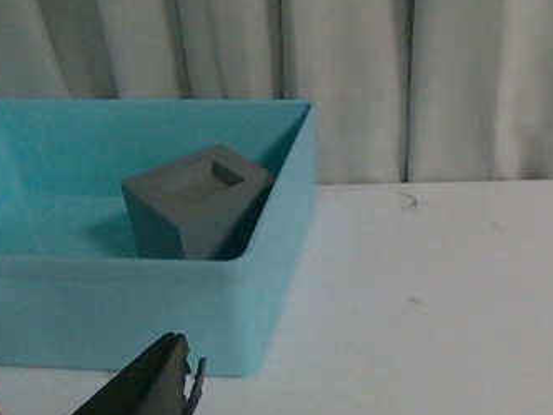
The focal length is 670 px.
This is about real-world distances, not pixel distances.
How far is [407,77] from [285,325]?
0.249m

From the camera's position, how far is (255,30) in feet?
1.897

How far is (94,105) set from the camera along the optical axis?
62.1cm

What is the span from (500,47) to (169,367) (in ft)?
1.693

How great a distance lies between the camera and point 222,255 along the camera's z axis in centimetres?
51.3

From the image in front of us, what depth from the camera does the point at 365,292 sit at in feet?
1.695

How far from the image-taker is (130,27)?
58.7 cm

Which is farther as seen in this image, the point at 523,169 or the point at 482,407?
the point at 523,169

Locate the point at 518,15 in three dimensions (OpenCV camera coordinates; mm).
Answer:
(203, -161, 531)

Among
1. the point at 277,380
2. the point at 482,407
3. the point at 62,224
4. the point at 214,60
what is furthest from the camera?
the point at 62,224

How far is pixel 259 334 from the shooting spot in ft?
1.471

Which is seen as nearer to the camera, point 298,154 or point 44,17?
point 298,154

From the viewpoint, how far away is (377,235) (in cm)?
57.9

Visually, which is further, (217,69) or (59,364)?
(217,69)

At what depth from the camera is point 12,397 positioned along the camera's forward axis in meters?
0.473

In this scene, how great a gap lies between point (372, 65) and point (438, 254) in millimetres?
176

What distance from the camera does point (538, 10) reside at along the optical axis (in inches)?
21.06

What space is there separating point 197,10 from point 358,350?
0.316 metres

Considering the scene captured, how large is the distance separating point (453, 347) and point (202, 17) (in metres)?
0.344

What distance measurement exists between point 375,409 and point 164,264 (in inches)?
6.32

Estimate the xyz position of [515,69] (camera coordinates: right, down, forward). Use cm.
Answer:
(21.1, -12.2, 56.1)

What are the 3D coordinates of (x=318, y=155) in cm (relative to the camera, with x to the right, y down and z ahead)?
(4.2, -4.9, 63.4)

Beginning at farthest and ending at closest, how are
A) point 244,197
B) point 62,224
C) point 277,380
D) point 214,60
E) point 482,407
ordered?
point 62,224 → point 214,60 → point 244,197 → point 277,380 → point 482,407
